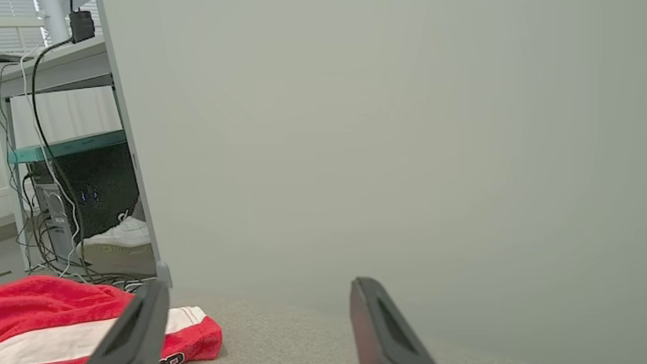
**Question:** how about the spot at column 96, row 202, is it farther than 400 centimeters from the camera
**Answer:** no

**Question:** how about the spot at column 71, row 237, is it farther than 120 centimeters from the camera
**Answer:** yes

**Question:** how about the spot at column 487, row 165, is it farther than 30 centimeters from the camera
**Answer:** yes

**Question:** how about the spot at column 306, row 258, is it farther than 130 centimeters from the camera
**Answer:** no

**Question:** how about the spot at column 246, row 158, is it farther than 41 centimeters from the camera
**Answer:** yes

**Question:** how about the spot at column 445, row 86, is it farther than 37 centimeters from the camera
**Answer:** yes

